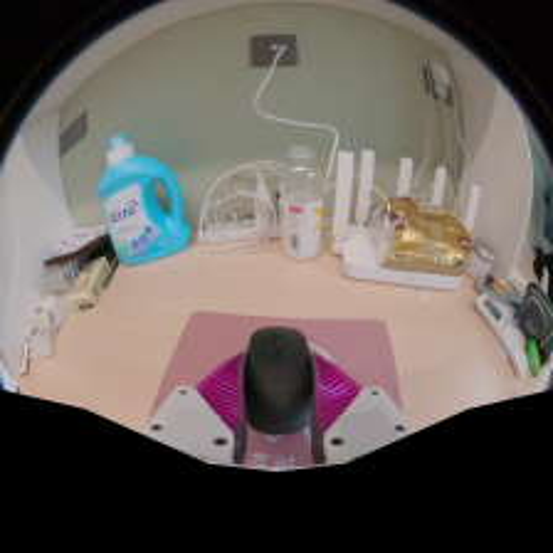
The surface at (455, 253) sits 243mm from the camera.
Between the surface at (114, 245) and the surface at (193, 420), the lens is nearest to the surface at (193, 420).
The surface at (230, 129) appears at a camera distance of 343mm.
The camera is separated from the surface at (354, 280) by 324mm.
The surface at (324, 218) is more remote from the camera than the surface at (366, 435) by 382mm.
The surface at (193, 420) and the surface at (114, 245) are 440mm apart.
